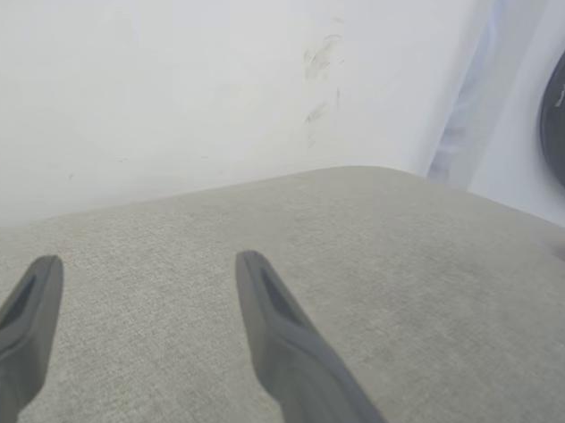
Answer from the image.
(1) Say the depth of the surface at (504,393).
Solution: about 231 mm
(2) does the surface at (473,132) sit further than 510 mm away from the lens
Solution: yes
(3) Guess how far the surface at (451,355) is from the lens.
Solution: about 249 mm
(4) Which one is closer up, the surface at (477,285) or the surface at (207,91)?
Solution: the surface at (477,285)
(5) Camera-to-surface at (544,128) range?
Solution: about 1063 mm
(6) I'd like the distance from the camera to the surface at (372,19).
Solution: about 780 mm
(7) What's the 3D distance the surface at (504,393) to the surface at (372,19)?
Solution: about 679 mm
